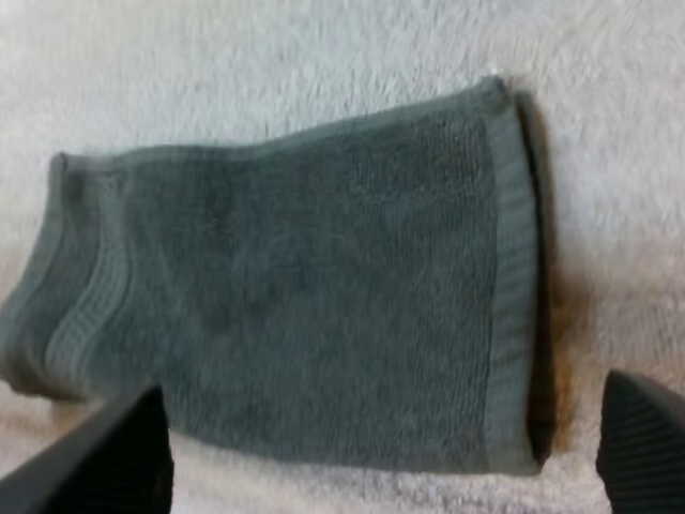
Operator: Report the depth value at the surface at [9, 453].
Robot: Approximately 40.2 centimeters
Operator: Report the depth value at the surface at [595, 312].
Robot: Approximately 22.6 centimeters
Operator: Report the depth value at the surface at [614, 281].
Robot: Approximately 22.3 centimeters
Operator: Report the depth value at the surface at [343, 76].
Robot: Approximately 28.8 centimeters
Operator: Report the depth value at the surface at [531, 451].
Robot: Approximately 23.3 centimeters
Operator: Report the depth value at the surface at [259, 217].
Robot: Approximately 30.4 centimeters
